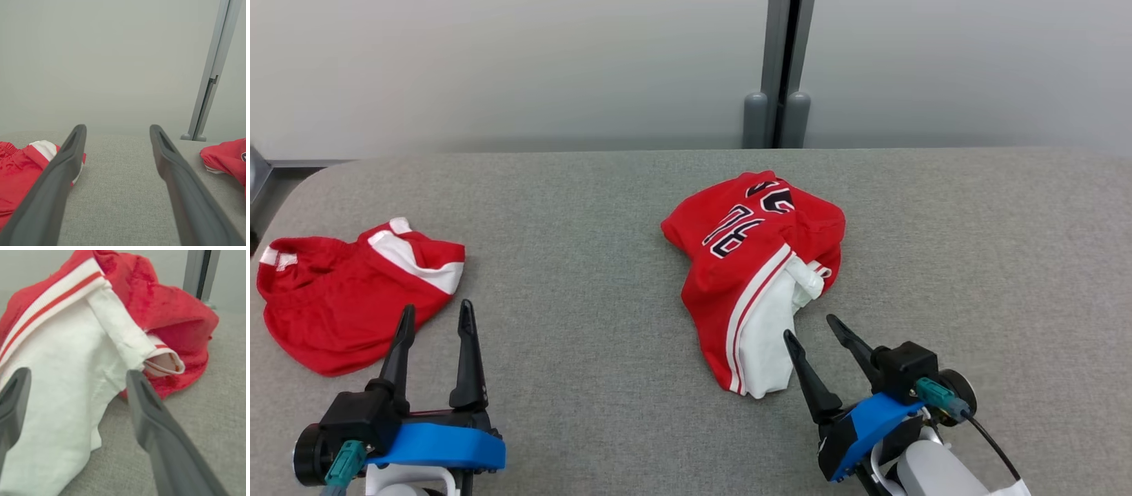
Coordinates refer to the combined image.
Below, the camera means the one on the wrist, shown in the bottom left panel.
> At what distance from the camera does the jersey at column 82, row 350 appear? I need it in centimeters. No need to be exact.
around 14 centimeters
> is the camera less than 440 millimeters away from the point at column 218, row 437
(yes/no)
yes
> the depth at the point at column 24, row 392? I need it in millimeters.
around 89 millimeters
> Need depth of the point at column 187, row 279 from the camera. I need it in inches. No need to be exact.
around 23 inches
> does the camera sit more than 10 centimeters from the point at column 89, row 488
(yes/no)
yes
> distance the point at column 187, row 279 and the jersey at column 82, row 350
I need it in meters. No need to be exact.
around 0.53 meters
